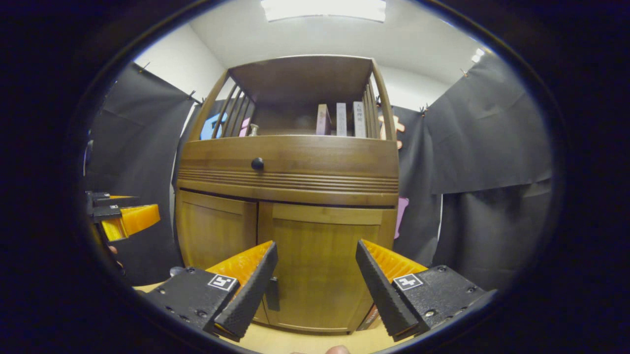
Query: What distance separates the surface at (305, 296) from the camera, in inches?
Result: ~10.4 in
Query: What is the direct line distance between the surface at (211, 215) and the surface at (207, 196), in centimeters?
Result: ~5.1 cm
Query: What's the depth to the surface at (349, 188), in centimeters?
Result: ~28.6 cm
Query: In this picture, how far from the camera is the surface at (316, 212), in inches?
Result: ~11.2 in
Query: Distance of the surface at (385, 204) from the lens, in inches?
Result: ~10.9 in
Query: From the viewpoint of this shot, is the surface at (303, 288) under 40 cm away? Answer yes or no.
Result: yes
